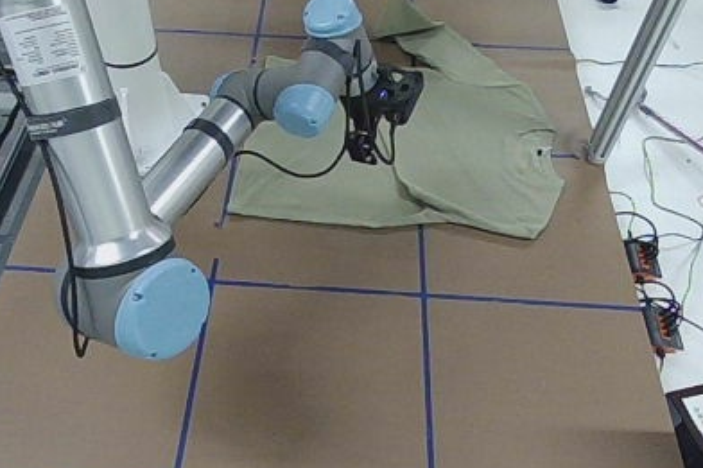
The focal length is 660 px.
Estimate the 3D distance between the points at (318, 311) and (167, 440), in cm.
35.5
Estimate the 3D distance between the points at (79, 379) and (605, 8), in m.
1.833
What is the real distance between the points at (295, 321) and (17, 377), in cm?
48.8
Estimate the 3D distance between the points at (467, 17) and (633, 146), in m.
0.553
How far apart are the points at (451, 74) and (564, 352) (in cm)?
79.2
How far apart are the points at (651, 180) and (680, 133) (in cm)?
20.1
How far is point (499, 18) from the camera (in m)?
1.777
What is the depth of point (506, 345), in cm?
117.9
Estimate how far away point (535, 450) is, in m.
1.061
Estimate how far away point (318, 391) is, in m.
1.118
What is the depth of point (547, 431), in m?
1.084
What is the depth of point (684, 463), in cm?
107.4
